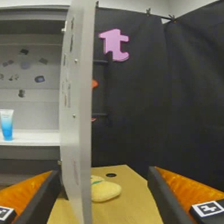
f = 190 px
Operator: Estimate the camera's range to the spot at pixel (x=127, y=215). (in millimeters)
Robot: 570 mm
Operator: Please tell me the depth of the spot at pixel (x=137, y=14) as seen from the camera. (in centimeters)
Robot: 120.1 cm
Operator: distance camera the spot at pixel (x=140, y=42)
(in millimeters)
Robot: 1192 mm
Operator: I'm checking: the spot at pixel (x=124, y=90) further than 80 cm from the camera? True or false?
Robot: true
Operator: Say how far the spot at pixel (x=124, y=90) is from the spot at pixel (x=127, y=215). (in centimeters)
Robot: 83.7 cm
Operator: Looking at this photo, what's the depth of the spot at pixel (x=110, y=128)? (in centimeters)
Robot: 116.0 cm
